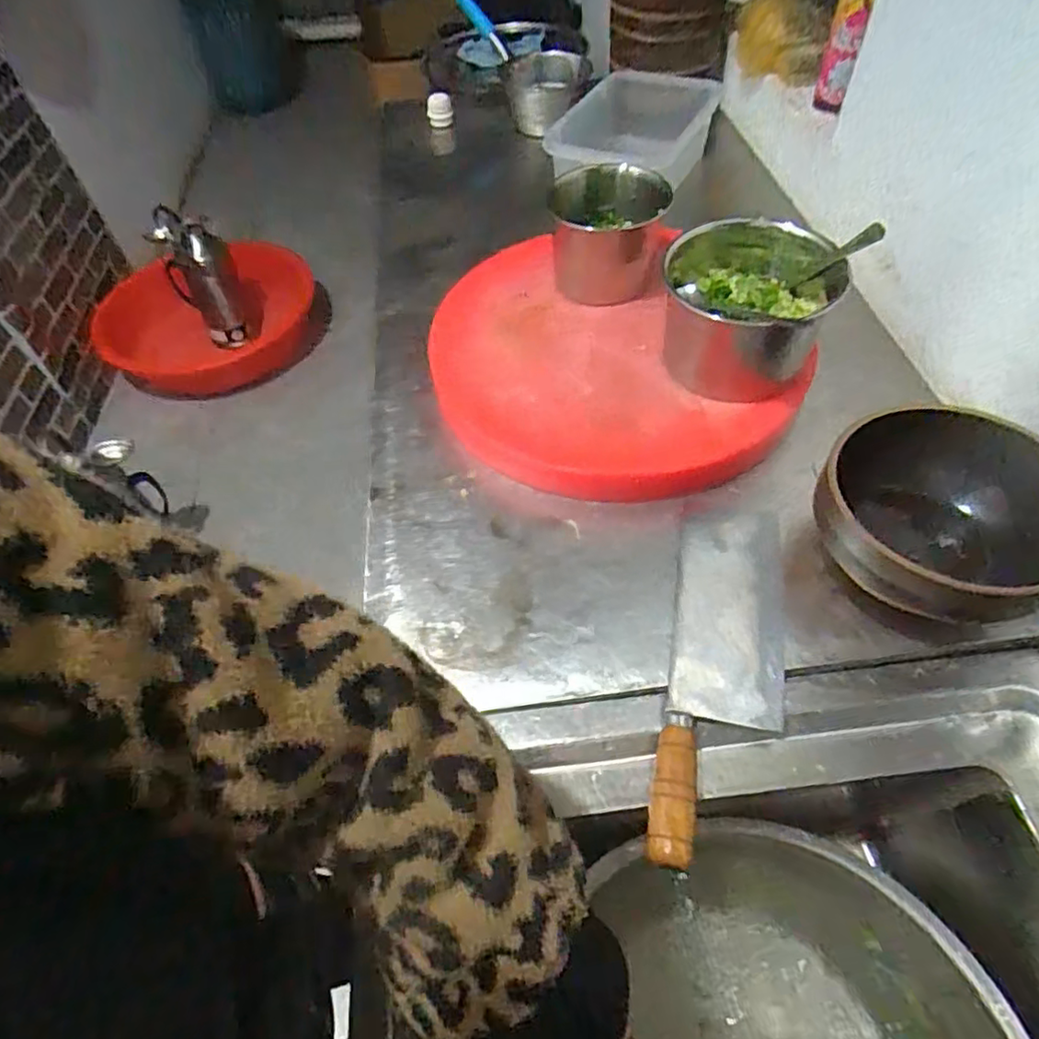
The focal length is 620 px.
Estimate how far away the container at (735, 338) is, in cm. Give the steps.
Opposite edges: (664, 280), (850, 280)
Actual span ≈ 18.0 cm
Span in pixels = 850 - 664 = 186 px
Depth = focal length · actual span / span in pixels = 620 · 18.0 / 186 = 60.0 cm
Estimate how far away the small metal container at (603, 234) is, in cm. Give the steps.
Opposite edges: (608, 163), (608, 306)
Actual span ≈ 16.1 cm
Span in pixels = 306 - 163 = 143 px
Depth = focal length · actual span / span in pixels = 620 · 16.1 / 143 = 69.8 cm
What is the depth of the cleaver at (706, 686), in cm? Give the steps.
Opposite edges: (729, 513), (685, 869)
Actual span ≈ 28.3 cm
Span in pixels = √((729 - 685)² + (869 - 513)²) = 359 px
Depth = focal length · actual span / span in pixels = 620 · 28.3 / 359 = 48.9 cm
